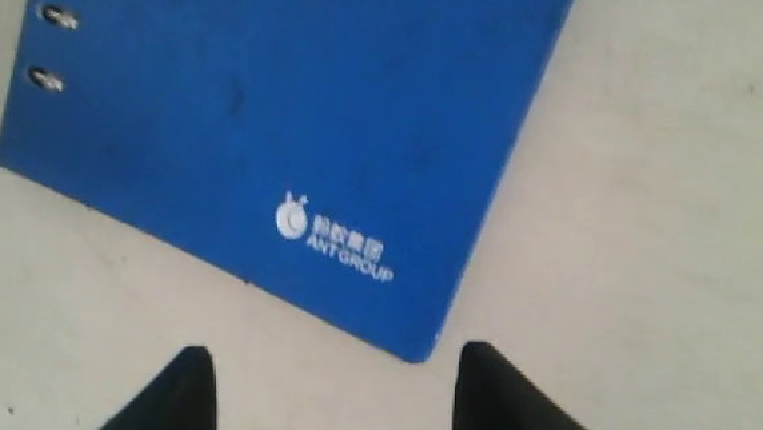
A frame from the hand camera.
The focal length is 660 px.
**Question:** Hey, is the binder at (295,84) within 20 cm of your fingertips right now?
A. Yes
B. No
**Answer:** A

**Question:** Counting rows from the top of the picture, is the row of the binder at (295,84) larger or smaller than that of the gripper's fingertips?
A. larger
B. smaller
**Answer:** B

